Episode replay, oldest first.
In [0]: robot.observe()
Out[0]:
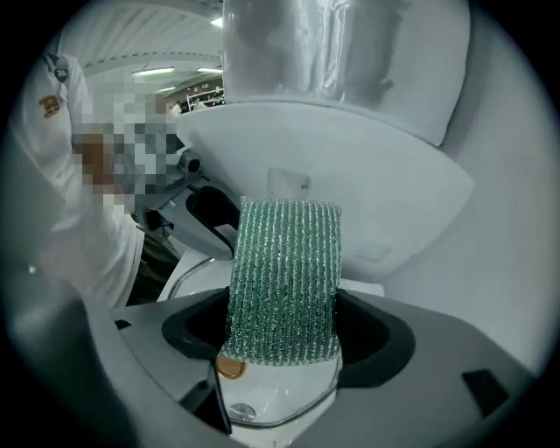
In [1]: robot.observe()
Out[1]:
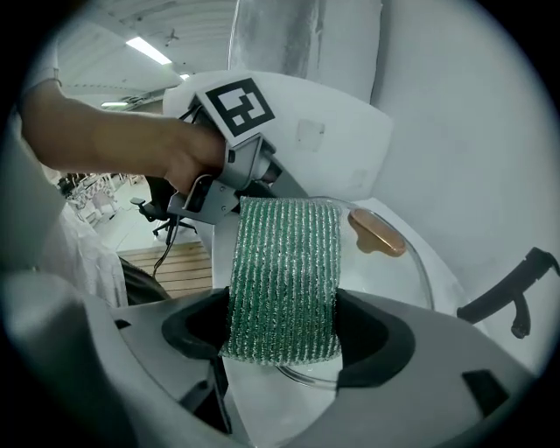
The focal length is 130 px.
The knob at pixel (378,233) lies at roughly 12.2 centimeters from the camera.
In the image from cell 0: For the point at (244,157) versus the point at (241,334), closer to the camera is the point at (241,334).
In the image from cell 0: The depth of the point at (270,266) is 8.3 centimeters.
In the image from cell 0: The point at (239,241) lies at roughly 9.1 centimeters from the camera.
